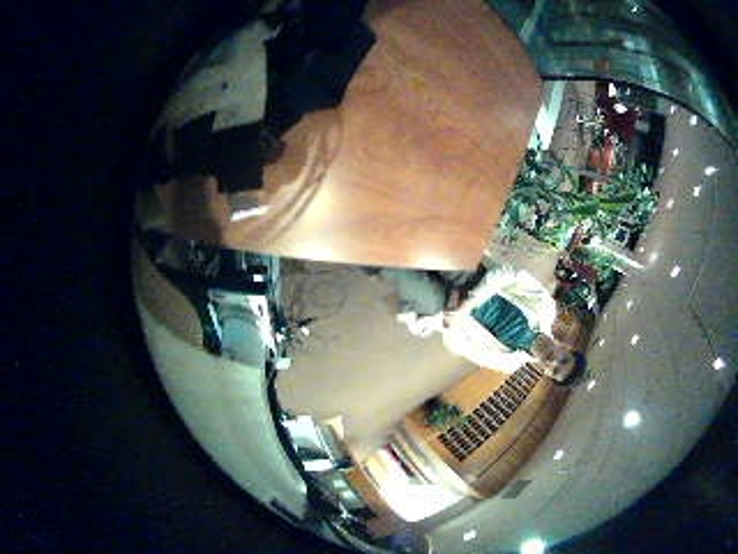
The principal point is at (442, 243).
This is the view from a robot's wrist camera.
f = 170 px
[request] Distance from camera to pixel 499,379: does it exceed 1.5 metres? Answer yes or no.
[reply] Yes
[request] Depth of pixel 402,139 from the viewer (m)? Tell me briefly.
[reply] It's about 0.222 metres away.
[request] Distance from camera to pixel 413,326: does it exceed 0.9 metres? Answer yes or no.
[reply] Yes
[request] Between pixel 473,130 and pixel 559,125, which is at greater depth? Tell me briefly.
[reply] Looks like pixel 559,125.
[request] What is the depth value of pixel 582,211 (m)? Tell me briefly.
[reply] Maybe 0.360 metres.
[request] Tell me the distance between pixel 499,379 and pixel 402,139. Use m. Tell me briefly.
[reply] About 5.421 metres, straight-line.
